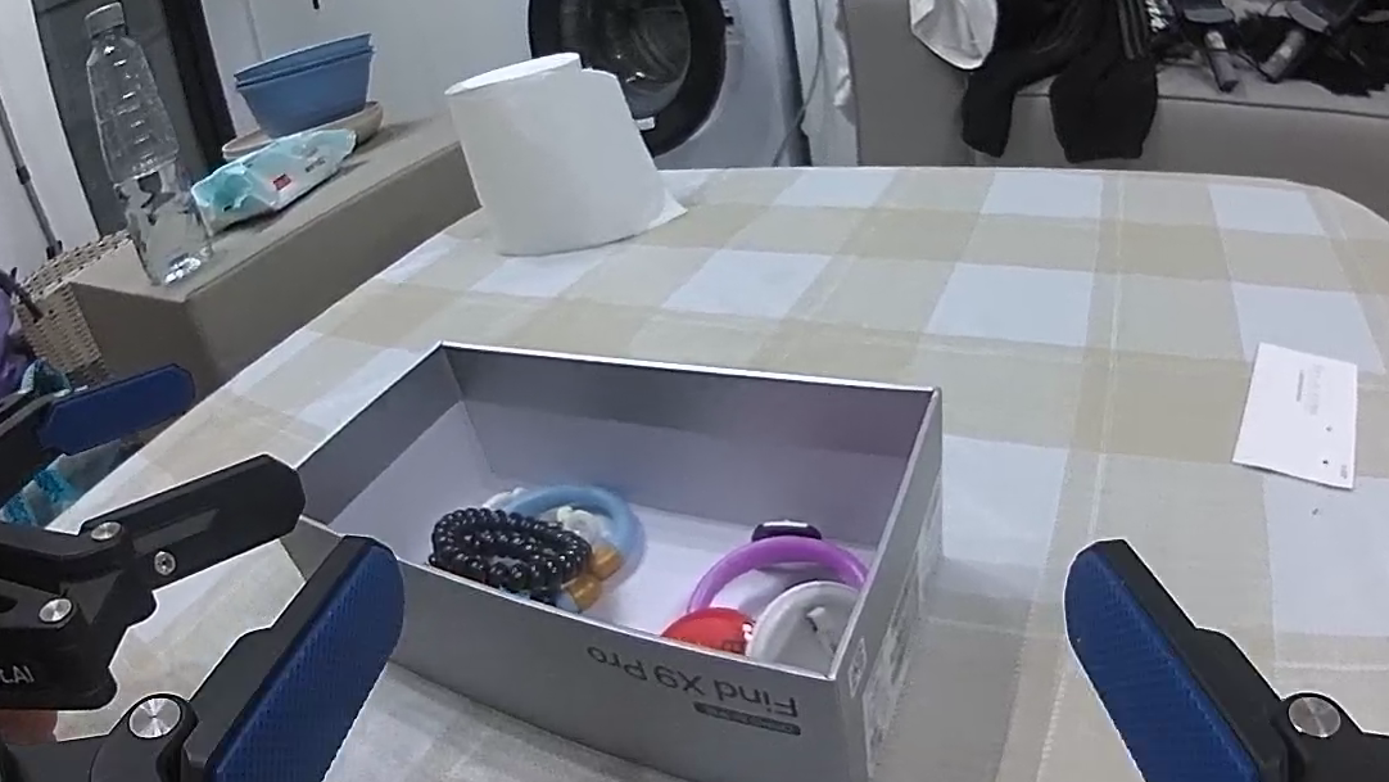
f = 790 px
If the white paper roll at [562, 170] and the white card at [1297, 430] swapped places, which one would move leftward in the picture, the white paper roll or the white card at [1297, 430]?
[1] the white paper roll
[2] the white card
[2]
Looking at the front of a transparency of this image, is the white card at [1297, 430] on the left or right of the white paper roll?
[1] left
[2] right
[2]
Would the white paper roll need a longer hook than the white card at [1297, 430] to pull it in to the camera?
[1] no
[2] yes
[2]
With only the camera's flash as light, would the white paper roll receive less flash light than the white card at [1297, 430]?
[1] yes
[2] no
[1]
